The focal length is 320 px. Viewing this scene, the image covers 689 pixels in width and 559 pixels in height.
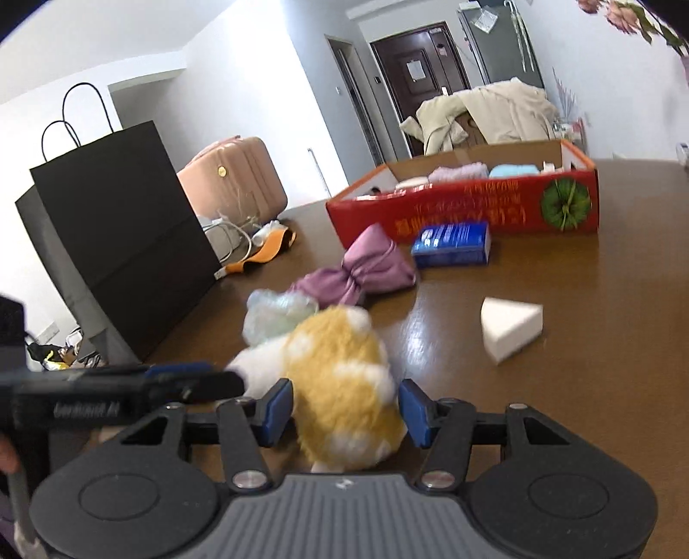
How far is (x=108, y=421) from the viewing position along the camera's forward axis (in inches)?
4.14

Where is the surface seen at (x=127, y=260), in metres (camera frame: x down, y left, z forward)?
(-0.071, 0.314, 0.376)

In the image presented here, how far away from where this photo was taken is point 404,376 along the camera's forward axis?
21.1 centimetres

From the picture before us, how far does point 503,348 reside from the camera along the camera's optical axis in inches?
7.22

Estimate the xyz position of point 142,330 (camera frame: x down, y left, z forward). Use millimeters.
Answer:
(28, 291, 389)

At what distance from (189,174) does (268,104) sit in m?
2.536

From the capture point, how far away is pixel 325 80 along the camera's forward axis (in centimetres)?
256.4

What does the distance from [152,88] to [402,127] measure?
3.829 meters

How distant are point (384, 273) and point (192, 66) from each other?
12.768 ft

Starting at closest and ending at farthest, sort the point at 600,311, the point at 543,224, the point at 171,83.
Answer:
the point at 600,311
the point at 543,224
the point at 171,83

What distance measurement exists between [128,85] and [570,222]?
384.7 cm

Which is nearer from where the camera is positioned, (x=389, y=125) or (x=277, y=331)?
(x=277, y=331)

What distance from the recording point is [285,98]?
247.6 centimetres

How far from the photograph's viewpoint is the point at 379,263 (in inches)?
11.33

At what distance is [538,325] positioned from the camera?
0.185 metres

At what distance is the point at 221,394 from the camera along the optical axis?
153mm

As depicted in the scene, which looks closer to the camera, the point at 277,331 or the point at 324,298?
the point at 277,331

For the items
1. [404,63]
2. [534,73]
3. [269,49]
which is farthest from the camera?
[404,63]

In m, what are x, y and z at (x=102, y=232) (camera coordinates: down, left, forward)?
(-0.107, 0.336, 0.338)

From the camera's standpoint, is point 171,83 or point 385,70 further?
point 385,70

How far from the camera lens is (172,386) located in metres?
0.133

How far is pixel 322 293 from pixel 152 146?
16.80 inches

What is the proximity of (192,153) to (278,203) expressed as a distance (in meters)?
3.447
